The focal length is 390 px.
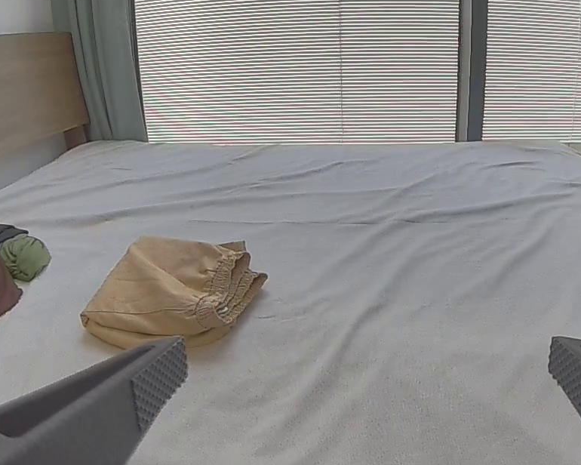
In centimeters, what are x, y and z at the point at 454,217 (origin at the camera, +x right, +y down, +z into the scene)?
(35.5, -2.3, 80.8)

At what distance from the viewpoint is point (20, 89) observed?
122.7 centimetres

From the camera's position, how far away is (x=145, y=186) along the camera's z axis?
1.116m

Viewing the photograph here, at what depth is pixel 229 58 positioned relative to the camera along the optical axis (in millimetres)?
1494

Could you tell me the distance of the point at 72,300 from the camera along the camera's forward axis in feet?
2.171

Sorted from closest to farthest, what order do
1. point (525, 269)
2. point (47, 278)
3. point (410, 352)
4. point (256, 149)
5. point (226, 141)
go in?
1. point (410, 352)
2. point (525, 269)
3. point (47, 278)
4. point (256, 149)
5. point (226, 141)

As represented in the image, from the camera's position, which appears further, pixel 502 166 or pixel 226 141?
pixel 226 141

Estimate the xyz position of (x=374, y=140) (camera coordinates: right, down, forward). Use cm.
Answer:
(34.2, -37.5, 155.3)

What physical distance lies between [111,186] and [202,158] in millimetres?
329

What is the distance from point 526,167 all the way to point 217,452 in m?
1.097

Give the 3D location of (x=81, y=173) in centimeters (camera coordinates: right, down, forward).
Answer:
(-69.5, -16.9, 124.2)

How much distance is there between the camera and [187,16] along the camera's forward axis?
1446mm

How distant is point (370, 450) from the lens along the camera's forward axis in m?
0.384

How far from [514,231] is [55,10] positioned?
71.88 inches

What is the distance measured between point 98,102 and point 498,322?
63.94 inches

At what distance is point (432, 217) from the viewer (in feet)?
2.702

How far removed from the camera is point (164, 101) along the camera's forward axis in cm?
161.2

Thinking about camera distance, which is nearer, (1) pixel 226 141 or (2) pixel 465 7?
(2) pixel 465 7

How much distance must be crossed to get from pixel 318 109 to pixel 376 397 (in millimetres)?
1287

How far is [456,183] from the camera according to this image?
985 mm

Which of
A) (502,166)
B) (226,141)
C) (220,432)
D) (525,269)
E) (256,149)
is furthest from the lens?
(226,141)

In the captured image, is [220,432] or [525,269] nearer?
[220,432]

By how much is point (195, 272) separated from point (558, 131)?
1.437m
